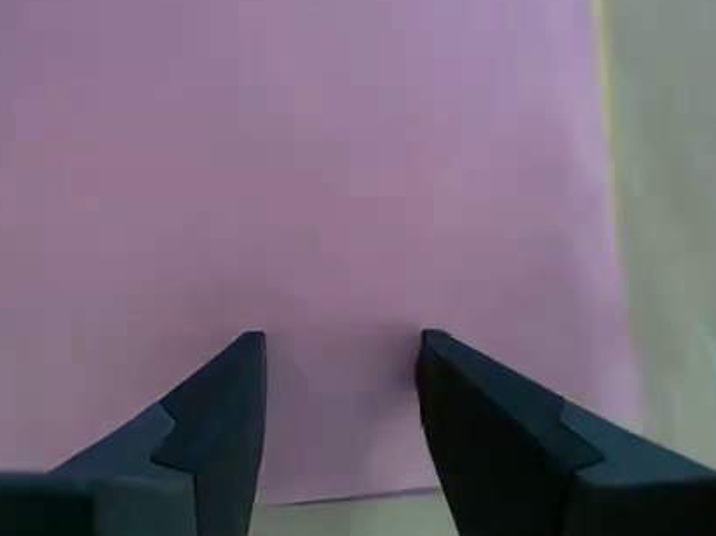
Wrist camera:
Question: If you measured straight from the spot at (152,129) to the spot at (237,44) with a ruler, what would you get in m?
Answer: 0.023

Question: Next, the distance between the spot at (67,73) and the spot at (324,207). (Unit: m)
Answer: 0.057

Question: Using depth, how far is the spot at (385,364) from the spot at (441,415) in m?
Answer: 0.016

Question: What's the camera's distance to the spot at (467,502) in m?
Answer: 0.086

